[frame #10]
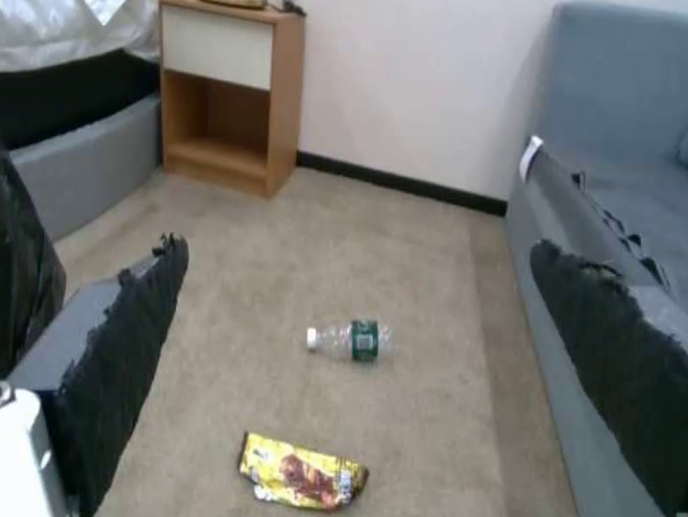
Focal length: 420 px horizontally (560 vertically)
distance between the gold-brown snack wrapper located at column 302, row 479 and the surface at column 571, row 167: 0.79m
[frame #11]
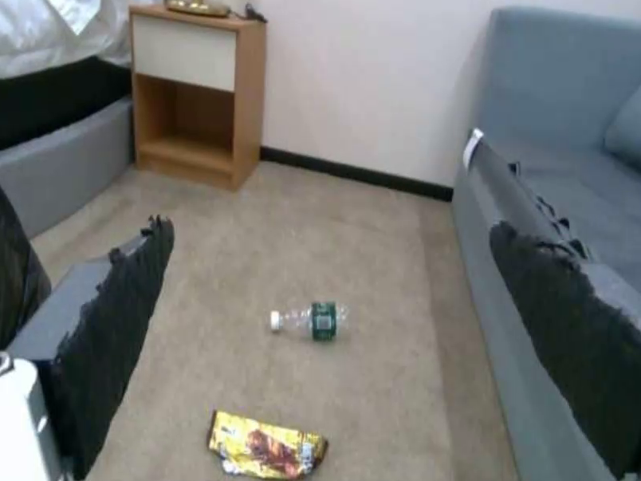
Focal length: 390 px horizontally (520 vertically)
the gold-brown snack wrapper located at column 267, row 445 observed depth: 0.66m
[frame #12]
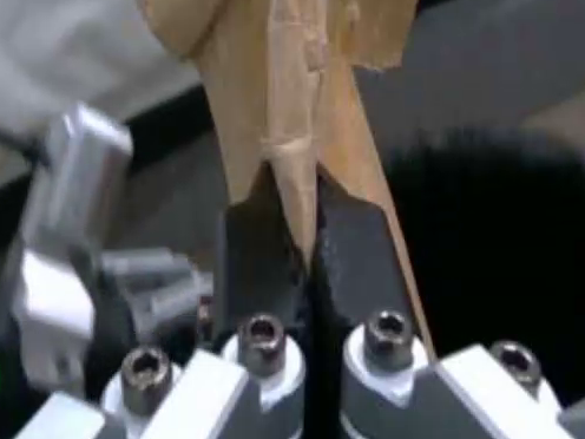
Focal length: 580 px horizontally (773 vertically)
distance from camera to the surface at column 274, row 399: 0.09m
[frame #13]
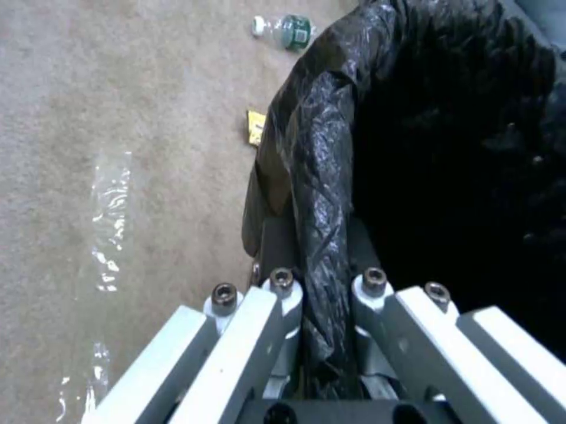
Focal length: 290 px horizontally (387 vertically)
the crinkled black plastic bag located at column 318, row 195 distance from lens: 0.10m
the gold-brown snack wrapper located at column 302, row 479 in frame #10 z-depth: 0.65m
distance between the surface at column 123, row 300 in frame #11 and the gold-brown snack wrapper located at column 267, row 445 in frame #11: 0.62m
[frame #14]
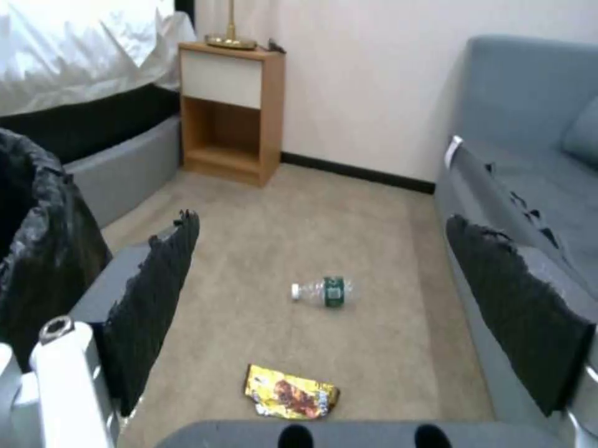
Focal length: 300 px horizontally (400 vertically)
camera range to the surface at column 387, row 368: 0.74m
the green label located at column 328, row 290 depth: 0.85m
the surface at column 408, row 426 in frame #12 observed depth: 0.09m
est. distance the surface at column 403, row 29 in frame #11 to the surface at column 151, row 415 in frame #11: 1.31m
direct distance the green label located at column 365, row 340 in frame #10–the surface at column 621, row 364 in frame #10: 0.79m
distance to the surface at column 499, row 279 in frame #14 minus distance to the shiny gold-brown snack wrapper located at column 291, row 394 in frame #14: -0.55m
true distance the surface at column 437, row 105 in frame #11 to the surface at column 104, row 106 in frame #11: 1.23m
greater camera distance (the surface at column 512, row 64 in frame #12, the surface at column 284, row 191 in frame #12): the surface at column 512, row 64 in frame #12
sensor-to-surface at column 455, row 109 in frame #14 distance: 1.36m
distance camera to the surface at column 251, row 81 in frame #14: 1.27m
